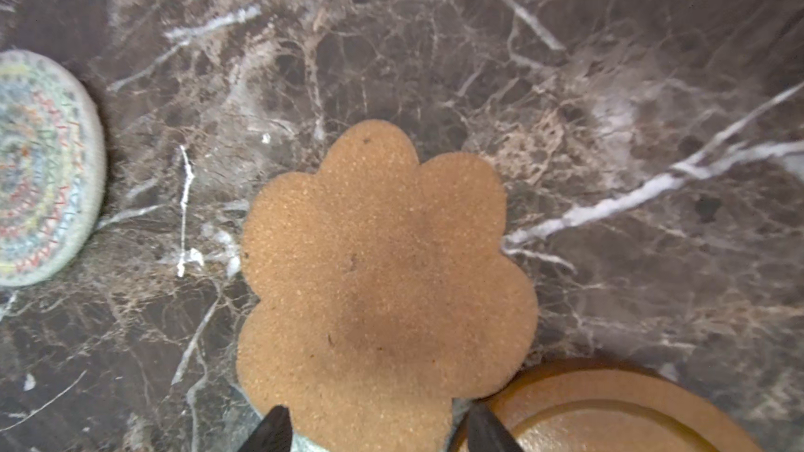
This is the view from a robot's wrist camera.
Compute the depth of the brown rimmed coaster at x=611, y=448 in camera coordinates.
A) 10.5 cm B) 6.0 cm C) 3.4 cm

A)

Can the hand, opened 30 cm, get around the tan paw coaster at x=382, y=293?
A) Yes B) No

A)

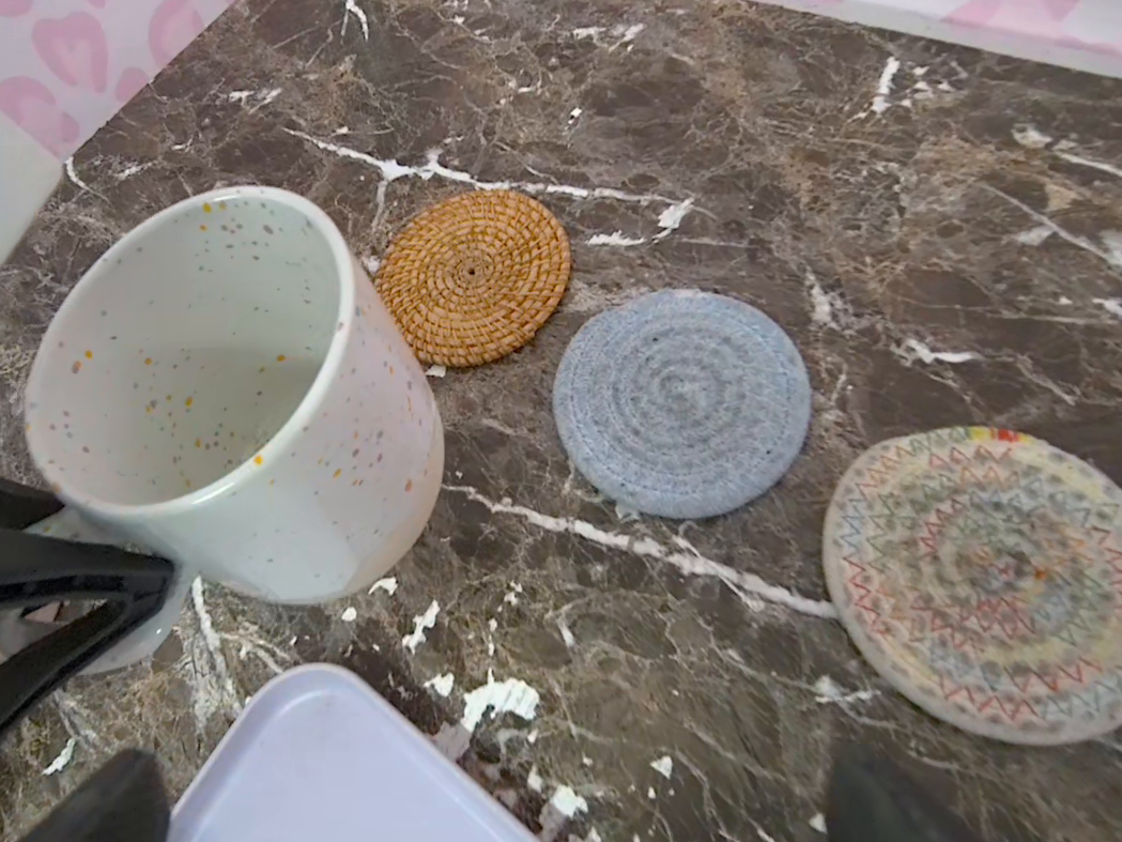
Compute the depth of the orange-brown rattan round coaster at x=476, y=277 in camera coordinates.
A) 37.6 cm B) 60.2 cm

A)

Can the hand, opened 5.3 cm, get around the grey-blue woven round coaster at x=681, y=400?
A) No B) Yes

A)

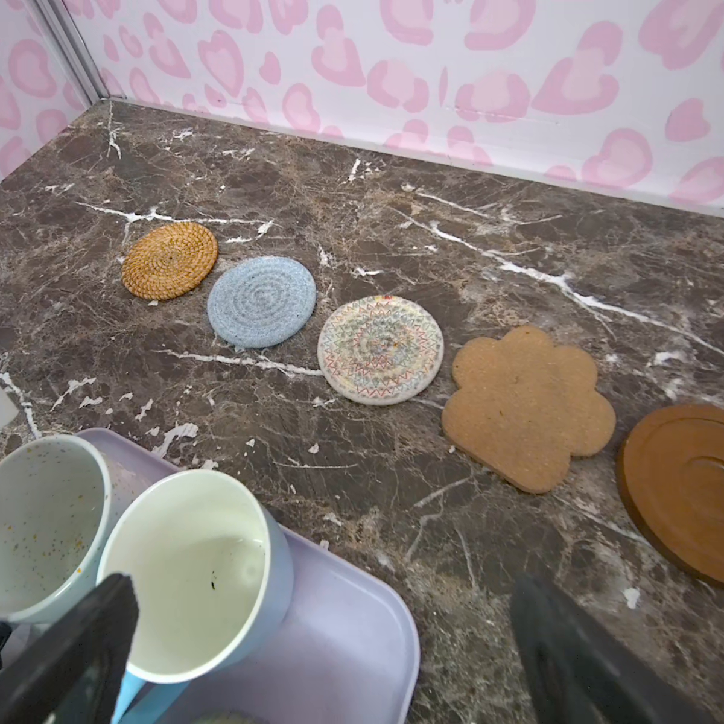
Compute the depth of the grey-blue round at x=262, y=300 in camera coordinates.
A) 61.8 cm B) 25.1 cm C) 39.4 cm

C)

Can the hand, opened 19 cm, get around the cream woven round at x=380, y=350?
A) Yes B) No

A)

